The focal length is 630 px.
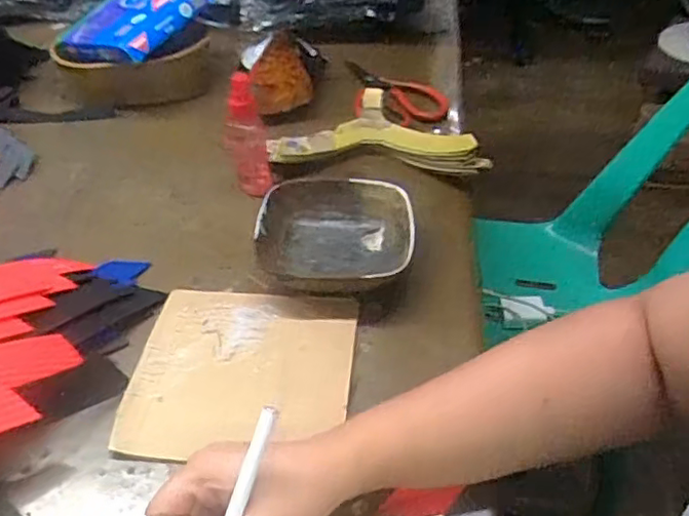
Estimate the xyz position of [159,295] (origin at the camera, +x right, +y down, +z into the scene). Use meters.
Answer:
(-0.156, 0.032, 0.522)

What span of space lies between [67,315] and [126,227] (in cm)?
15.6

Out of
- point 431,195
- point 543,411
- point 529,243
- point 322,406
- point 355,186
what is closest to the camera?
point 543,411

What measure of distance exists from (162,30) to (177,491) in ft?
1.869

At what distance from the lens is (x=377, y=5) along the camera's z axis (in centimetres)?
88.6

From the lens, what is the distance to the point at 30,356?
1.409 ft

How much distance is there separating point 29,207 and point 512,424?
51.9 cm

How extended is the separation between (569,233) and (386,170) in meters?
0.465

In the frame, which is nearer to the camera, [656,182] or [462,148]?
[462,148]

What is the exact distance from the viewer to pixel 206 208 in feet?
2.046

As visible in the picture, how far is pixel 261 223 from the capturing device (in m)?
0.538

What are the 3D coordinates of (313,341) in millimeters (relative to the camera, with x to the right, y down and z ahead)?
(-24, 65, 485)

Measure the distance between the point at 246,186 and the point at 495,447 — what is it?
0.376 metres

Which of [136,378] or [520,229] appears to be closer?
[136,378]

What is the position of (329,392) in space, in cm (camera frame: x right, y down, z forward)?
(-1.1, 9.7, 44.8)

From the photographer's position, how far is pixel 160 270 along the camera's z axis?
1.851 feet

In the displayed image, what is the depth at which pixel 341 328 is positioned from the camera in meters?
0.495

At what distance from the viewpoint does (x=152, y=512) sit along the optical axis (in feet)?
1.073

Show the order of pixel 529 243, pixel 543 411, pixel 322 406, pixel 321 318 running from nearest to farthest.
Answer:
1. pixel 543 411
2. pixel 322 406
3. pixel 321 318
4. pixel 529 243

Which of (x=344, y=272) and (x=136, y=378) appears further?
(x=344, y=272)

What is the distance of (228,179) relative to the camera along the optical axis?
0.646 meters

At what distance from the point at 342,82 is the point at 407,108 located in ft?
0.373

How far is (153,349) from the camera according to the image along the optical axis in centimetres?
47.7
